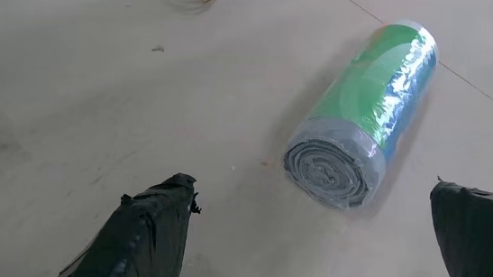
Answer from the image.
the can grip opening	5.1 centimetres
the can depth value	19.0 centimetres
